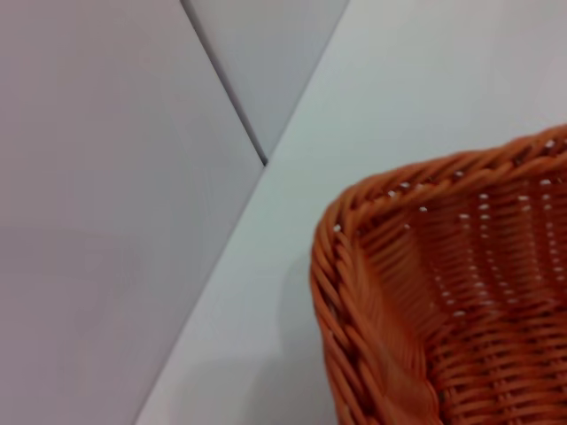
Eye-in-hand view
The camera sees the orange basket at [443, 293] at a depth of 23.6 cm.
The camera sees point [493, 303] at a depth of 24.0 cm.
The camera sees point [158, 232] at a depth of 25.0 cm.
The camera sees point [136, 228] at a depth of 23.6 cm.
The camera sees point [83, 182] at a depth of 20.2 cm.
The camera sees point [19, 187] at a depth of 17.8 cm.
